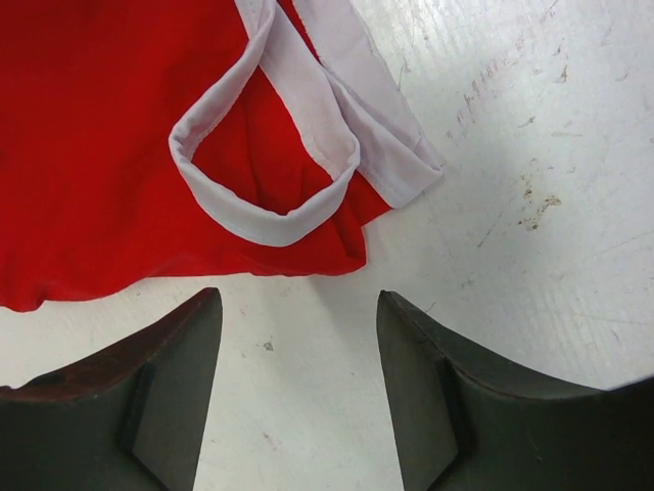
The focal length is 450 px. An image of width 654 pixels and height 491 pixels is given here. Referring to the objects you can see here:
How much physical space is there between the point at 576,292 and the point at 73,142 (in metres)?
0.206

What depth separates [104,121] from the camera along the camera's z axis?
0.554 feet

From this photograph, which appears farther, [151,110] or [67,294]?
[67,294]

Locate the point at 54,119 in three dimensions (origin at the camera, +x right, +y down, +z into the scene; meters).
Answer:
(-0.109, -0.050, 0.171)

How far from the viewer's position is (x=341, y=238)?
0.546 ft

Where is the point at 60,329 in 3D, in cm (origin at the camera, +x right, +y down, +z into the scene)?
(-14.3, 4.5, 23.1)

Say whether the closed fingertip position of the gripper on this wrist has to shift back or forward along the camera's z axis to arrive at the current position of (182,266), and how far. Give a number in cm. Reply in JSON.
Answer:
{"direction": "forward", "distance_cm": 2.9}

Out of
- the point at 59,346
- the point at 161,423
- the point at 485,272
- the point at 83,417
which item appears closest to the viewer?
the point at 83,417

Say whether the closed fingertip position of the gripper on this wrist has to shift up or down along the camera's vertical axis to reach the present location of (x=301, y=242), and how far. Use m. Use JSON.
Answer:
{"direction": "up", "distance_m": 0.019}

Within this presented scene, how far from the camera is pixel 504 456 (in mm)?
59

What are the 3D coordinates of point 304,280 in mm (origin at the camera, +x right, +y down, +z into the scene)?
(-10, 15, 193)

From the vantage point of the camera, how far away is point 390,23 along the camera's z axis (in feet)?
0.509

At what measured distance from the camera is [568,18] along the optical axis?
0.145 metres

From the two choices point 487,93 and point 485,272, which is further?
point 485,272

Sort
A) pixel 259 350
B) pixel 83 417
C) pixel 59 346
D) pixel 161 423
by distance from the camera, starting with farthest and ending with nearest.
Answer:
pixel 59 346 → pixel 259 350 → pixel 161 423 → pixel 83 417

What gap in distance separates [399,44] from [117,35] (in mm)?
103

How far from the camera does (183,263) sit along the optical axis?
0.176 metres

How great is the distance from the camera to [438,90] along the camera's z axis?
15.9 cm

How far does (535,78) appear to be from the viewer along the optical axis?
0.152 meters

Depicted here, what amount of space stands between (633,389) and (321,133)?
13.2 centimetres

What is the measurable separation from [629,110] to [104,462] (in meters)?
0.176

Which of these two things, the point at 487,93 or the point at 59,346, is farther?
the point at 59,346

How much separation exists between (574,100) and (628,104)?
17 millimetres

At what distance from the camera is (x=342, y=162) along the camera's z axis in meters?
0.156

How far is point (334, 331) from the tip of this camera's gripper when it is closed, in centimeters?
5.5

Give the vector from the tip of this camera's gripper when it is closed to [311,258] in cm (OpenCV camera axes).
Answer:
(0.4, -1.3, 1.6)

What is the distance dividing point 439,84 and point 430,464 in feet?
0.407
